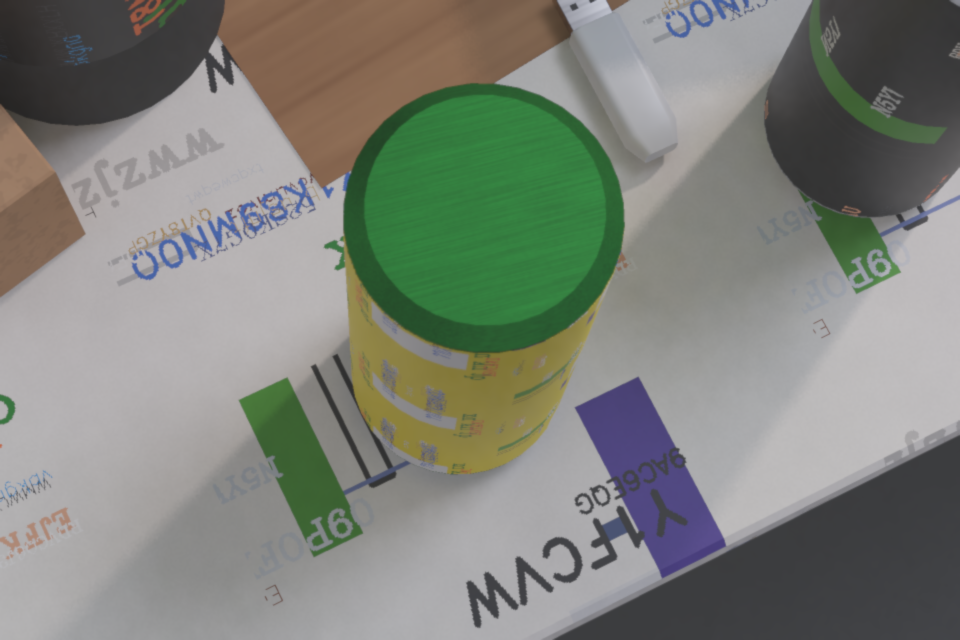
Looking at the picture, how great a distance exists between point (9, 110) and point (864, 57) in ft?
0.719

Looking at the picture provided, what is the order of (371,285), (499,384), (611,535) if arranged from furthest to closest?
1. (611,535)
2. (499,384)
3. (371,285)

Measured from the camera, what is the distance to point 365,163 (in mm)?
365

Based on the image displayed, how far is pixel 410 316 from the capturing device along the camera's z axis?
35.8 cm

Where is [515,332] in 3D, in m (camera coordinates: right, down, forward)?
(0.007, 0.002, 0.358)

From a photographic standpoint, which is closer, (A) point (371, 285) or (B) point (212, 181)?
(A) point (371, 285)

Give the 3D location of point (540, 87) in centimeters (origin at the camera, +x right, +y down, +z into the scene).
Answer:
(1.6, -6.1, 51.2)

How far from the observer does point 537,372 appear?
1.269 feet

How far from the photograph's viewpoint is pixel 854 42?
42.5cm

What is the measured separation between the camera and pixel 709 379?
0.494m

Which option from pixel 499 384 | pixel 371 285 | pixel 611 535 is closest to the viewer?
pixel 371 285

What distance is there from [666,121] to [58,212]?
0.155 meters

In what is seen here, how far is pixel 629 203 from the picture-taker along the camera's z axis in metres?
0.505

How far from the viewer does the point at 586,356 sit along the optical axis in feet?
1.621

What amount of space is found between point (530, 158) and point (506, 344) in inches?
1.40

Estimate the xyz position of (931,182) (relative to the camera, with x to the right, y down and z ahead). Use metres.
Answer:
(0.111, -0.034, 0.481)

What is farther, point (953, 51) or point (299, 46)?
point (299, 46)

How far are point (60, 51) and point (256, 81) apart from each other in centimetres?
6.6

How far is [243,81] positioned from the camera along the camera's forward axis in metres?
0.508

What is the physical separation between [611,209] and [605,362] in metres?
0.134

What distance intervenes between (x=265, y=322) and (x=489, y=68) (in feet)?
0.294

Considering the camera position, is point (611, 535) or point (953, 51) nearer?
point (953, 51)

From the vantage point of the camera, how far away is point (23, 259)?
0.479 meters
